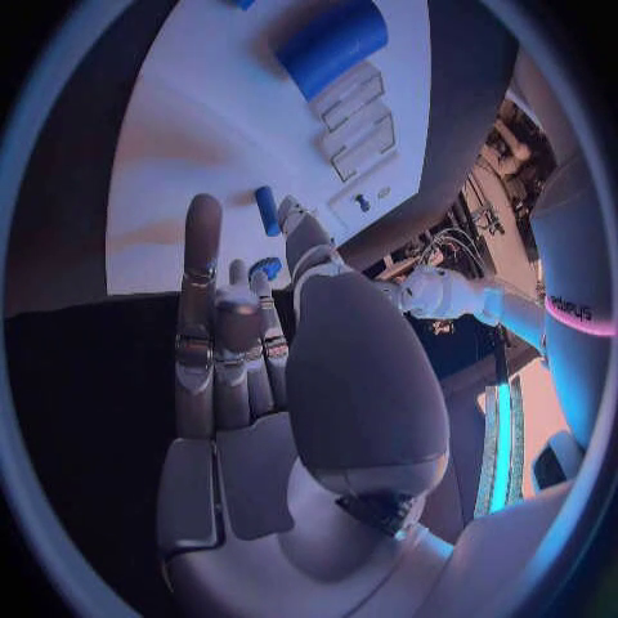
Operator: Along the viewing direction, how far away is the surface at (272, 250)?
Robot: It's about 27 cm away.
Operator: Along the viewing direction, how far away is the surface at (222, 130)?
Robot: It's about 9 cm away.
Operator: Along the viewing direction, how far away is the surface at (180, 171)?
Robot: It's about 9 cm away.
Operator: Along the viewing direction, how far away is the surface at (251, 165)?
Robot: It's about 12 cm away.
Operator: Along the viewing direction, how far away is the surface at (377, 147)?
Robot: It's about 14 cm away.
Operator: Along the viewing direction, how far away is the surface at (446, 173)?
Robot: It's about 25 cm away.
